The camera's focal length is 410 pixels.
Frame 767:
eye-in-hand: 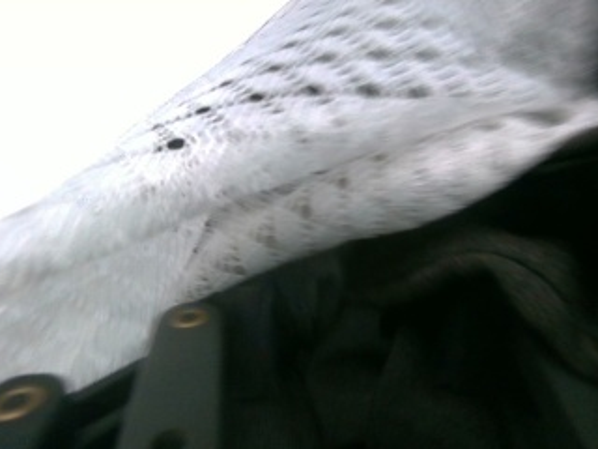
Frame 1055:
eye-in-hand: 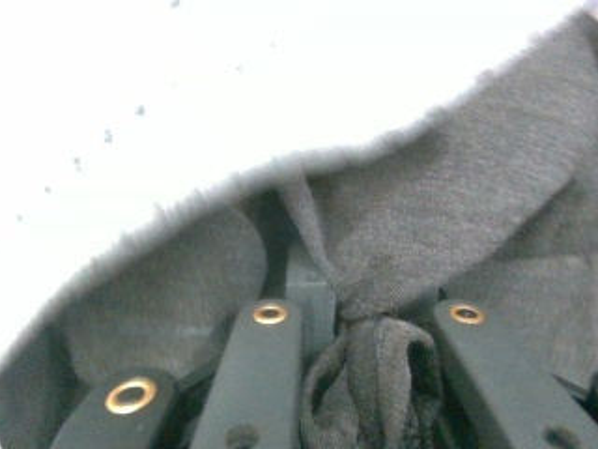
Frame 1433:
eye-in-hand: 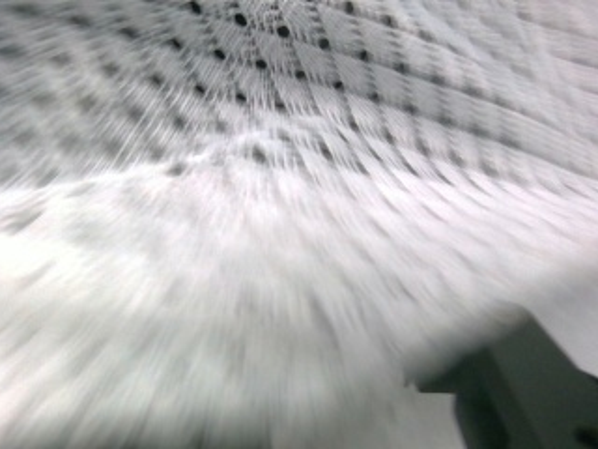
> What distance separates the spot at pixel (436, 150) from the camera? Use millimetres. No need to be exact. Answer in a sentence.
Its depth is about 178 mm.
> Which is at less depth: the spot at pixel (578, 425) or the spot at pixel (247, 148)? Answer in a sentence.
The spot at pixel (578, 425) is closer.
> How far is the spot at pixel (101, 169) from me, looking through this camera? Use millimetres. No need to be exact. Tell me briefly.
Roughly 155 mm.
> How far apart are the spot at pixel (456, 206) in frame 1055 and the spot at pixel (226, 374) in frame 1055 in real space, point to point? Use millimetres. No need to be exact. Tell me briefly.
~64 mm
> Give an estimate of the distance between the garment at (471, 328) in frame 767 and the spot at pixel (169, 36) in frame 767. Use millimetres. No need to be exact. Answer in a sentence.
It comes to 237 mm.
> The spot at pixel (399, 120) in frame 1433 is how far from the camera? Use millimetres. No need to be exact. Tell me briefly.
About 176 mm.
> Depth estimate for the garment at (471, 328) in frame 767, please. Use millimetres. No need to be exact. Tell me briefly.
Roughly 81 mm.
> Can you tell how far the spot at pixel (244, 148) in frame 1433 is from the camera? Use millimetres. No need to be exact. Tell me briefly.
169 mm.
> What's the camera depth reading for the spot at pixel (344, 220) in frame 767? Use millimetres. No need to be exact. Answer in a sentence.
It's 88 mm away.
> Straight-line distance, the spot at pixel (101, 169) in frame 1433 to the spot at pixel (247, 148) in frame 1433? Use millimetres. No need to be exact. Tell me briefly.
Roughly 56 mm.
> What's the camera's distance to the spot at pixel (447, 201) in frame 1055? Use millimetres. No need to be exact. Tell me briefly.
95 mm.
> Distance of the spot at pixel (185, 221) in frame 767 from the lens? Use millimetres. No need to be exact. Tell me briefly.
About 97 mm.
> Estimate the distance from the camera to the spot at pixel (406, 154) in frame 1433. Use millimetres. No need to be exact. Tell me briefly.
Maybe 177 mm.
